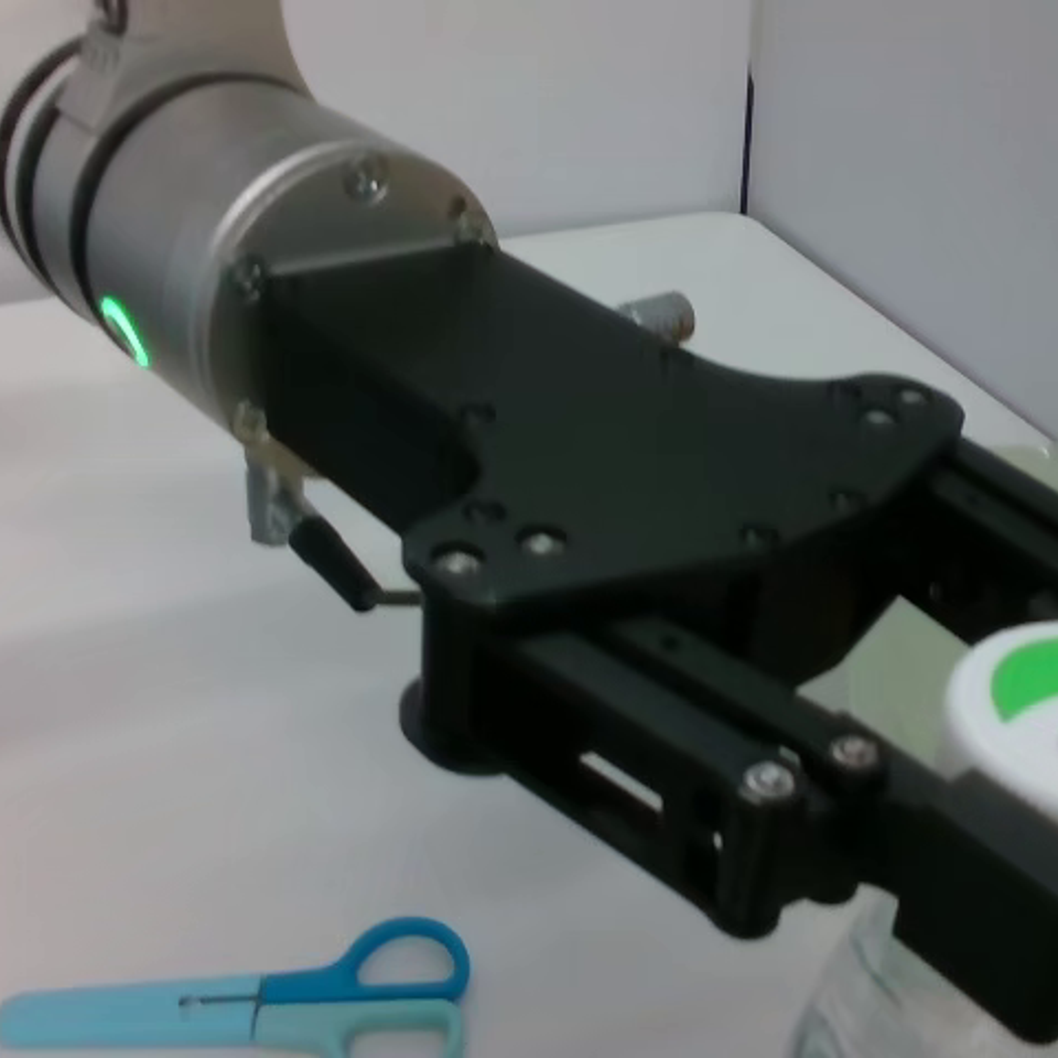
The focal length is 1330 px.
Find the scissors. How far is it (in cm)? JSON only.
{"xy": [265, 1012], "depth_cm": 35.4}
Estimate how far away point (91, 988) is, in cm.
36.1
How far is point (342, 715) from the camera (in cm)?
45.6
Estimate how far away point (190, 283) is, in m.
0.205
